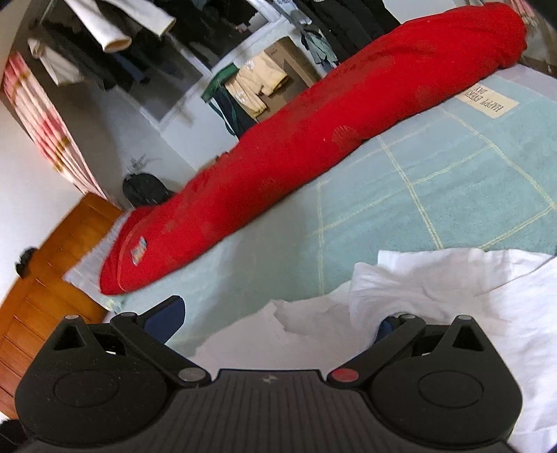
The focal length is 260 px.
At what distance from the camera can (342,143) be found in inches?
17.95

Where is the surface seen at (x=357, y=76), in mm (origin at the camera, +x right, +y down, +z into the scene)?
(194, -358, 466)

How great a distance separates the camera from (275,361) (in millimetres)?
279

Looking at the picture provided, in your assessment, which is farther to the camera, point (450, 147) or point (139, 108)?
point (139, 108)

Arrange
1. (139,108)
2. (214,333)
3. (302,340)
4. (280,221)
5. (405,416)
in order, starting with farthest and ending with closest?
1. (139,108)
2. (280,221)
3. (214,333)
4. (302,340)
5. (405,416)

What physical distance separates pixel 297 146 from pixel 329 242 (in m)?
0.229

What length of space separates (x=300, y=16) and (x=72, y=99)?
6.174 ft

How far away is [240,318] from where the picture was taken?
39.1cm

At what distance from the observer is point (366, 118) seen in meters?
0.425

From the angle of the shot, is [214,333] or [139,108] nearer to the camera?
[214,333]

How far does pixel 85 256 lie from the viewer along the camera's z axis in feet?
3.678

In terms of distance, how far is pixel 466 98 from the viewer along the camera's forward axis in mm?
327

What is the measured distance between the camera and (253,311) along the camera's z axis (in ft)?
1.251

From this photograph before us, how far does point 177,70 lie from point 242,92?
94.6cm

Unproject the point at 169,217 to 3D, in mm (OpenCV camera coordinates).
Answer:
(-353, -79, 881)

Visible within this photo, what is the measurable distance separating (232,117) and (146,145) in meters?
1.005

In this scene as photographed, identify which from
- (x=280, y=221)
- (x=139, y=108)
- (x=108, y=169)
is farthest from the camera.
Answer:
(x=139, y=108)

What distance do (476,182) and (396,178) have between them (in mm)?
128

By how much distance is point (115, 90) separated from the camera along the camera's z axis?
6.133ft

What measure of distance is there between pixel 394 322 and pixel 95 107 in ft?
8.196

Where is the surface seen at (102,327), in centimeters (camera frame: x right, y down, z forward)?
(-6.1, 3.2, 7.8)

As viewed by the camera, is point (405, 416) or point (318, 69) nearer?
point (405, 416)

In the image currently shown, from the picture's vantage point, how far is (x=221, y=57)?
178.6 cm
